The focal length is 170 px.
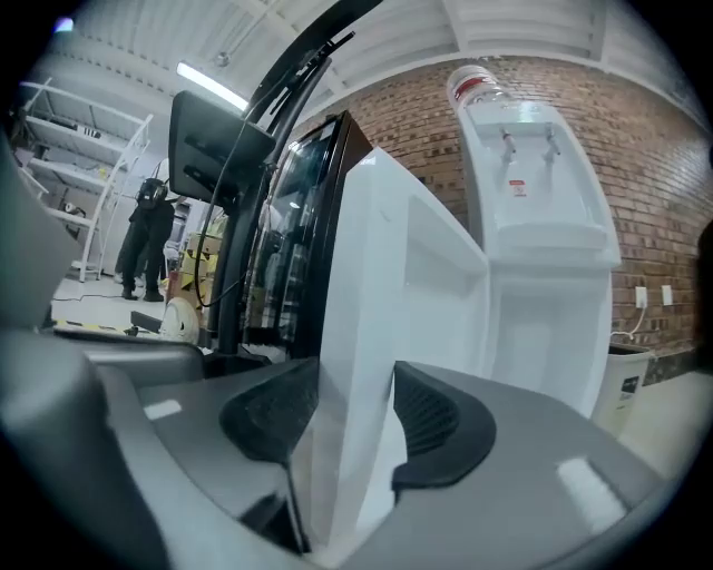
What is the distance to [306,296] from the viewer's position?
0.414 metres

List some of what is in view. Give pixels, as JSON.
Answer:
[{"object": "cabinet door", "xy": [384, 323]}]

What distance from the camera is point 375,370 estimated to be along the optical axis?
3.35 inches

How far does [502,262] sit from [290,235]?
545 mm

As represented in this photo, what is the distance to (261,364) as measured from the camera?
320 millimetres

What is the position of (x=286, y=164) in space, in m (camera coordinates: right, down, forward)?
(-0.317, -0.524, 0.639)

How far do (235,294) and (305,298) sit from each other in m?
0.166

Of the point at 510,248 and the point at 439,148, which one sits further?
the point at 439,148

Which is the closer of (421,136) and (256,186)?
(256,186)

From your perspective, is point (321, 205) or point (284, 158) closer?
point (321, 205)

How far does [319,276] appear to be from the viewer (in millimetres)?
440

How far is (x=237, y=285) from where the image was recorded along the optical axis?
12.95 inches

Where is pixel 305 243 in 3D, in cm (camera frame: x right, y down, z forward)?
(-14.0, -10.1, 44.1)

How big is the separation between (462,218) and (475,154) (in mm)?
390

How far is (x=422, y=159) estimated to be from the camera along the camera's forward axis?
0.739 metres

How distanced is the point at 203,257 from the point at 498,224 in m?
1.160

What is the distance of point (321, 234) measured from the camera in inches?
17.61

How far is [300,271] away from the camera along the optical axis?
43.5 cm
